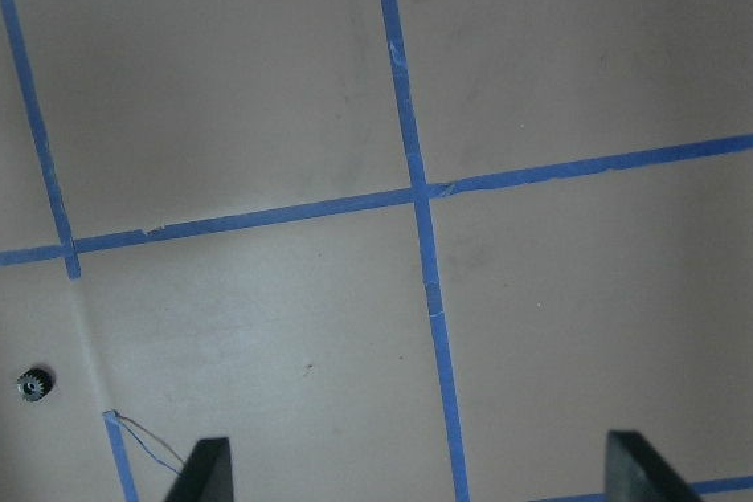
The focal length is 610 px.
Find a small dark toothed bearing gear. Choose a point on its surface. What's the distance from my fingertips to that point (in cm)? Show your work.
Where the fingertips would meet: at (416, 452), depth ~ 16.0 cm
Small dark toothed bearing gear: at (36, 384), depth ~ 44.0 cm
Forward = object depth - fingertip depth = 44.0 - 16.0 = 28.0 cm
Right of the fingertips ~ -25.5 cm
Down from the fingertips ~ 5.7 cm
Total distance = sqrt(forward**2 + right**2 + down**2) = sqrt(28.0**2 + (-25.5)**2 + 5.7**2) = 38.3 cm
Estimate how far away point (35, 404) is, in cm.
45.0
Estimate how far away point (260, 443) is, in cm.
44.7
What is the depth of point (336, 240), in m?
0.41
